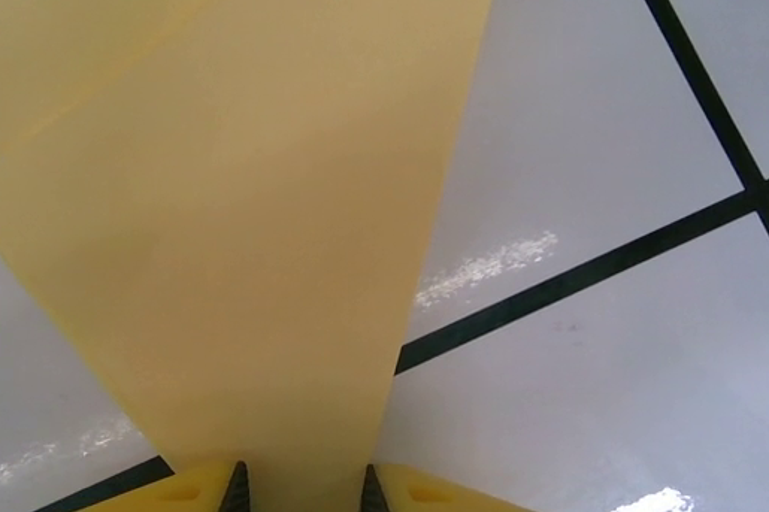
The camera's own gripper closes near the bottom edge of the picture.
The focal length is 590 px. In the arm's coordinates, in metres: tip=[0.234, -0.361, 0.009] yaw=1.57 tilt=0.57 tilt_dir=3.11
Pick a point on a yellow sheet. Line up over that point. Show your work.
Yellow sheet: at (218, 221)
Spot straight below the gripper: (305, 480)
Error right in the image: about -0.015 m
Error up in the image: about 0.045 m
Image right, in the arm's axes = (cos(yaw), sin(yaw)) = (cos(1.57), sin(1.57)) = (0.001, 1.000)
Image up, in the arm's axes = (-sin(yaw), cos(yaw)) = (-1.000, 0.001)
Move = error right * image right + error up * image up = -0.015 * (0.001, 1.000) + 0.045 * (-1.000, 0.001) = (-0.045, -0.015) m
Target = tip + move = (0.234, -0.361) + (-0.045, -0.015) = (0.189, -0.376) m
Length of the move = sqrt((-0.045)^2 + (-0.015)^2) = 0.047 m
Lined up before the move (within 0.02 m)? 0.047 >= 0.02, so no
